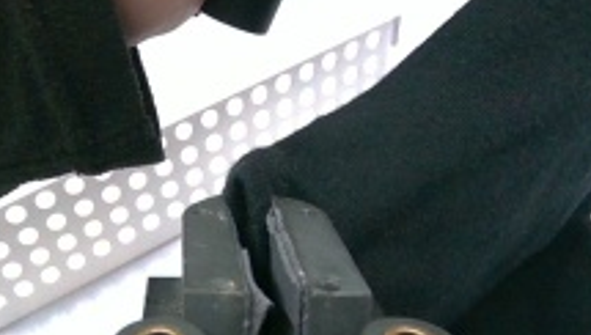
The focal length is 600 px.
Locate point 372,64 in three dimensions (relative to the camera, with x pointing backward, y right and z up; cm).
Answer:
(-35.3, 4.1, 5.7)

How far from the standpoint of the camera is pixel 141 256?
1.063 feet

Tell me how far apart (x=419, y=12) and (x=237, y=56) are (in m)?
0.146

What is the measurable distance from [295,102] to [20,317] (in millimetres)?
187

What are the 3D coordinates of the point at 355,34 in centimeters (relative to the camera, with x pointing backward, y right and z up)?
(-32.6, 3.0, 6.9)

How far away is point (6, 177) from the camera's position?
0.428 ft

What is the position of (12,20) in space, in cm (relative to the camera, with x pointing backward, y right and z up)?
(-10.8, -5.3, 2.8)

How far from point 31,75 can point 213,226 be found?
0.049m

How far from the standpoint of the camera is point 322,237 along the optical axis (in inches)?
3.77

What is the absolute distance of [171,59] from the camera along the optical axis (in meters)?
0.479

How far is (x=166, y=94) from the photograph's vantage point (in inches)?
17.47

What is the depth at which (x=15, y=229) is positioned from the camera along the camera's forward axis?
0.856 ft

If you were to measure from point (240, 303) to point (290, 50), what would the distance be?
0.393 m

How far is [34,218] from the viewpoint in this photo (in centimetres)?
26.4

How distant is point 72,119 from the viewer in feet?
0.399

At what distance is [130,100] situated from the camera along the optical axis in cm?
12.5
